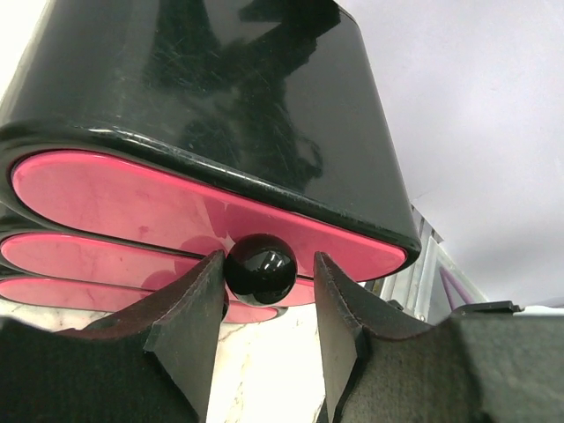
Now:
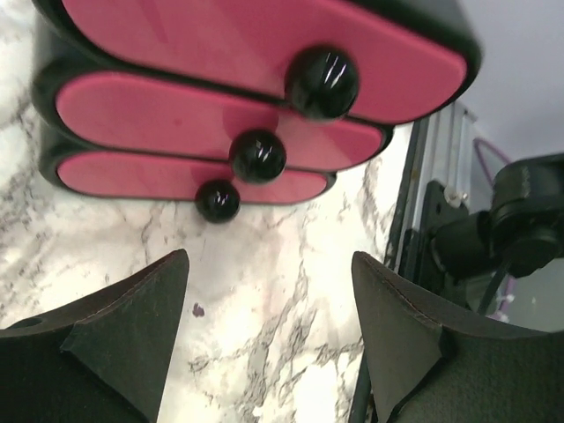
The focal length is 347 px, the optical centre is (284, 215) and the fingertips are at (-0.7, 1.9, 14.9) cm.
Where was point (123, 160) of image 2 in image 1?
[67, 285]
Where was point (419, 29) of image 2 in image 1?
[358, 231]
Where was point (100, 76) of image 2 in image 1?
[49, 234]
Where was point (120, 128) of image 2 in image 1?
[65, 266]
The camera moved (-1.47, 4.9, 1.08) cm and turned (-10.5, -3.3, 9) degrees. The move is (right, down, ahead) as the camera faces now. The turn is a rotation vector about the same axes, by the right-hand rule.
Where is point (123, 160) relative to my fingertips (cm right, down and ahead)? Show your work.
Match in image 1: (67, 285)
Lens distortion: small
Corrected for the turn = (67, 285) rotated by (10.5, 3.3, -9) degrees = (107, 249)
Shift in y = 249 - 160 = 89 px
Pixels from centre = 249 - 215 = 34 px
Depth = (focal length × move down - pixels from centre × move ahead) / shift = (347 × 4.9 - 34 × 1.08) / 89 = (1700.3 - 36.72) / 89 = 1663.58 / 89 = 18.7 cm
Right of the camera = (x - centre x) × depth / focal length = (123 - 284) × 18.7 / 347 = -8.7 cm
Down from the camera = (y - centre y) × depth / focal length = (160 - 215) × 18.7 / 347 = -3.0 cm
From the fingertips = (right, down, depth) - fingertips = (-8.7, -3.0, 18.7) - (-0.7, 1.9, 14.9) = (-8.0, -4.9, 3.8) cm
Would closing now pinch that exact spot? no
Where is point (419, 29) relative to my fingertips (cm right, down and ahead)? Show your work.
Match in image 1: (358, 231)
Lens distortion: small
Corrected for the turn = (358, 231) rotated by (10.5, 3.3, -9) degrees = (377, 153)
Shift in y = 153 - 29 = 124 px
Pixels from centre = 153 - 215 = -62 px
Depth = (focal length × move down - pixels from centre × move ahead) / shift = (347 × 4.9 - (-62) × 1.08) / 124 = (1700.3 - (-66.96)) / 124 = 1767.26 / 124 = 14.3 cm
Right of the camera = (x - centre x) × depth / focal length = (419 - 284) × 14.3 / 347 = 5.6 cm
Down from the camera = (y - centre y) × depth / focal length = (29 - 215) × 14.3 / 347 = -7.7 cm
From the fingertips = (right, down, depth) - fingertips = (5.6, -7.7, 14.3) - (-0.7, 1.9, 14.9) = (6.3, -9.6, -0.6) cm
Would closing now pinch that exact spot? no
